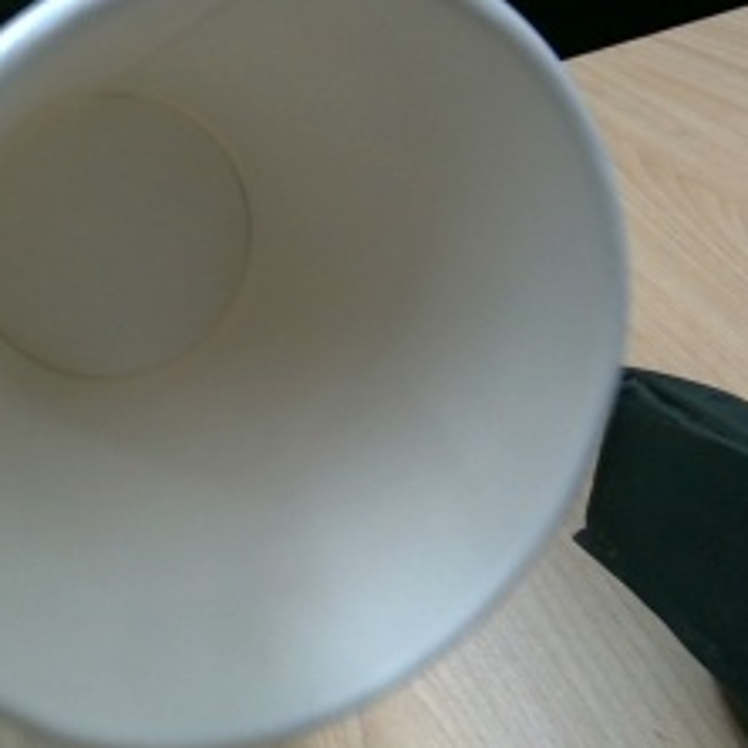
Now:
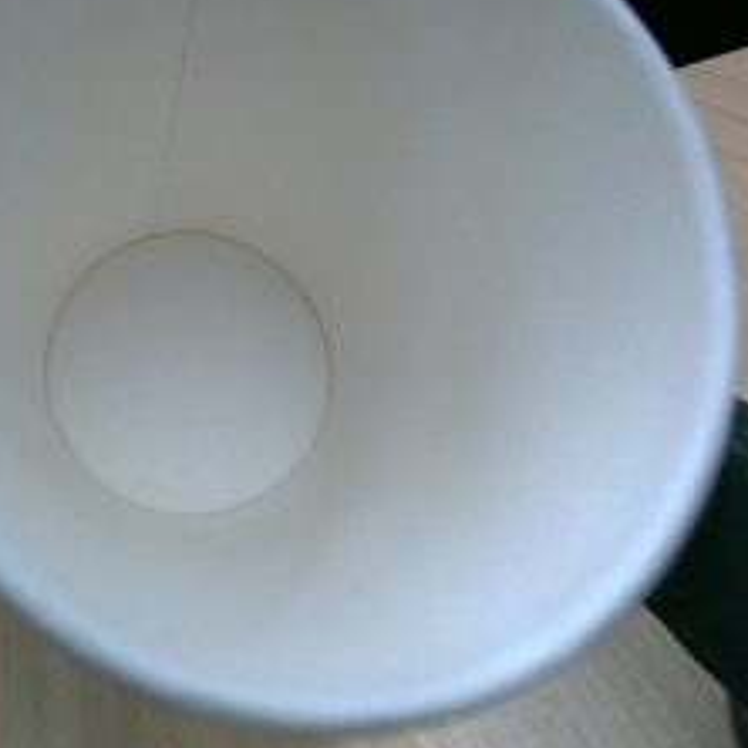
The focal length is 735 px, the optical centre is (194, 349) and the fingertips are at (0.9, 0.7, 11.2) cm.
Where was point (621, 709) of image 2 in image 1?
[599, 641]
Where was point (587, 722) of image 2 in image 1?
[565, 652]
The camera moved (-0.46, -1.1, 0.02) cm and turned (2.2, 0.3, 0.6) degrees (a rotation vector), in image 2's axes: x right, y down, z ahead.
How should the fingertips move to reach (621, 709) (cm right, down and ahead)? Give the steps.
In image 1: (599, 641)
Lens distortion: small
With the camera's turn undone = (599, 641) rotated by (-2.2, -0.3, -0.6) degrees = (604, 669)
Disparity in y = 669 - 709 = -40 px
Pixels from centre = 669 - 349 = 320 px
Depth = (focal length * move down - pixels from centre * move ahead) / disparity = (735 * (-1.1) - 320 * 0.02) / (-40) = (-808.5 - 6.4) / (-40) = -814.9 / (-40) = 20.4 cm
Right of the camera ~ 12.0 cm
Down from the camera ~ 10.1 cm
From the fingertips = (right, down, depth) - fingertips = (12.0, 10.1, 20.4) - (0.9, 0.7, 11.2) = (11.1, 9.4, 9.2) cm
Would the fingertips close on that exact spot? no
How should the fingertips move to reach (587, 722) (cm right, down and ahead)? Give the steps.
In image 1: (565, 652)
Lens distortion: small
With the camera's turn undone = (565, 652) rotated by (-2.2, -0.3, -0.6) degrees = (570, 681)
Disparity in y = 681 - 722 = -41 px
Pixels from centre = 681 - 349 = 332 px
Depth = (focal length * move down - pixels from centre * move ahead) / disparity = (735 * (-1.1) - 332 * 0.02) / (-41) = (-808.5 - 6.64) / (-41) = -815.14 / (-41) = 19.9 cm
Right of the camera ~ 10.8 cm
Down from the camera ~ 10.2 cm
From the fingertips = (right, down, depth) - fingertips = (10.8, 10.2, 19.9) - (0.9, 0.7, 11.2) = (9.9, 9.5, 8.7) cm
Would the fingertips close on that exact spot? no
